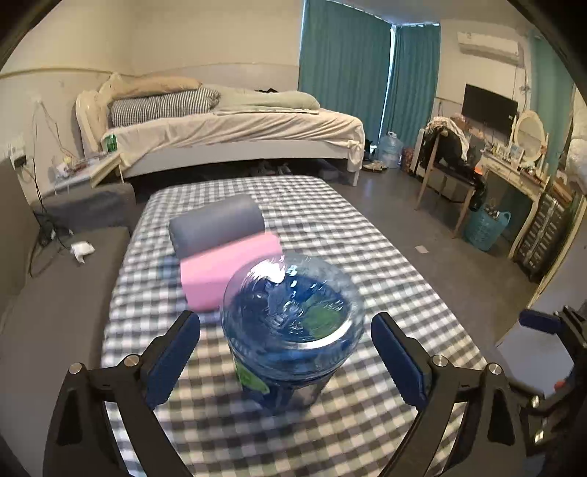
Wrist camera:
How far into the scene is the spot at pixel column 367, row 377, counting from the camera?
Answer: 0.169 metres.
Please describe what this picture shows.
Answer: A robotic gripper is positioned around a large bottle-like container with a bluish top on a checked cloth, beside a pink object and a grey object, in a room with a bed, curtains and a desk.
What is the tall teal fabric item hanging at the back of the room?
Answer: A curtain.
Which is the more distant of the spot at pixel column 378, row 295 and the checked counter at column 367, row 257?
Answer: The checked counter at column 367, row 257.
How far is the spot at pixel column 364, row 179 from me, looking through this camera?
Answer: 2.047 metres.
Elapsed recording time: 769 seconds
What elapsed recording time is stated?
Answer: The stated elapsed recording time is 769 seconds.
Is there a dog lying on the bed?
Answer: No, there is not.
